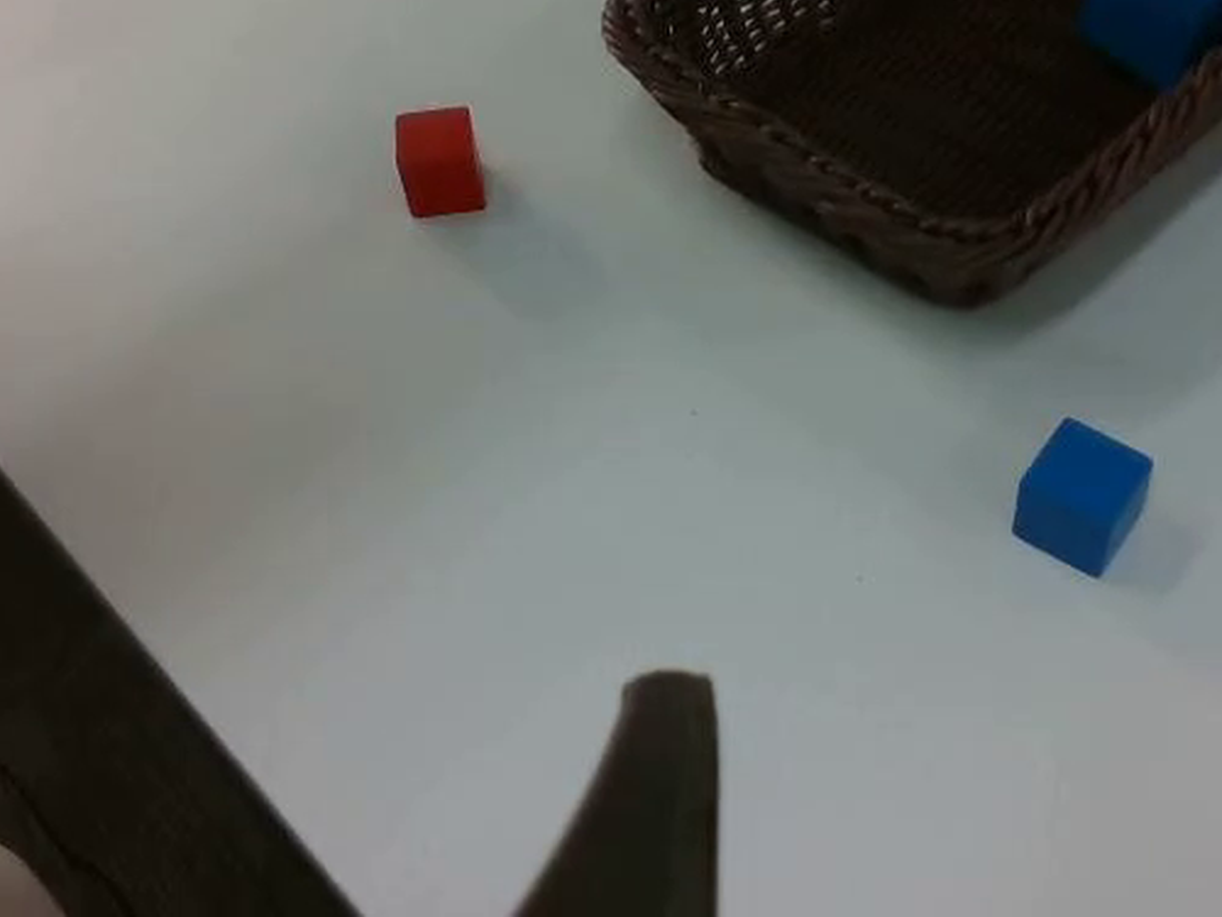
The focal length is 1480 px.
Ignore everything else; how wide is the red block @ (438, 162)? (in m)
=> Somewhere near 0.031 metres.
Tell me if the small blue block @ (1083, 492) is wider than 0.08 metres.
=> No.
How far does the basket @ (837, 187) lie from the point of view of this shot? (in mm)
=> It's roughly 492 millimetres from the lens.
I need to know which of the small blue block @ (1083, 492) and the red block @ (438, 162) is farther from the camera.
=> The red block is further away.
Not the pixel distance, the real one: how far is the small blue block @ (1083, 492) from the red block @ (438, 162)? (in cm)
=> Somewhere around 27.2 centimetres.
